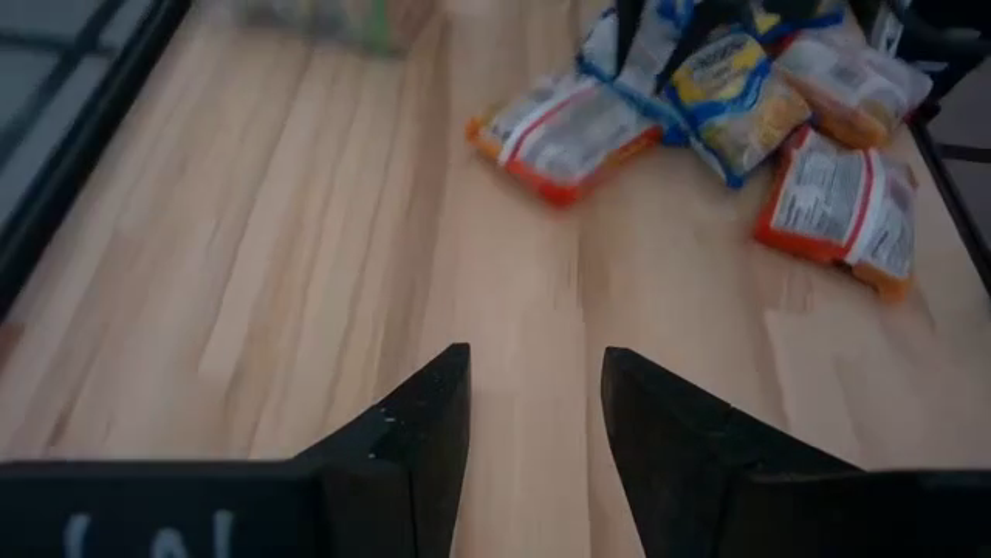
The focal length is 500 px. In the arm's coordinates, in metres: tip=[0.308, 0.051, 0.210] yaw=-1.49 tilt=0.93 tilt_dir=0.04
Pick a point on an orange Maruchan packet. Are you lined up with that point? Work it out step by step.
Orange Maruchan packet: pixel (838, 216)
Spot straight below the gripper: (498, 522)
Gap right in the image ≈ 0.266 m
Gap up in the image ≈ 0.214 m
Image right, in the arm's axes = (cos(yaw), sin(yaw)) = (cos(-1.49), sin(-1.49)) = (0.081, -0.997)
Image up, in the arm's axes = (-sin(yaw), cos(yaw)) = (0.997, 0.081)
Move = gap right × image right + gap up × image up = 0.266 × (0.081, -0.997) + 0.214 × (0.997, 0.081) = (0.235, -0.248) m
Target = tip + move = (0.308, 0.051) + (0.235, -0.248) = (0.543, -0.197) m
Distance to move = √(0.235² + (-0.248)²) = 0.342 m
Lined up (within 0.02 m)? 0.342 ≥ 0.02, so no
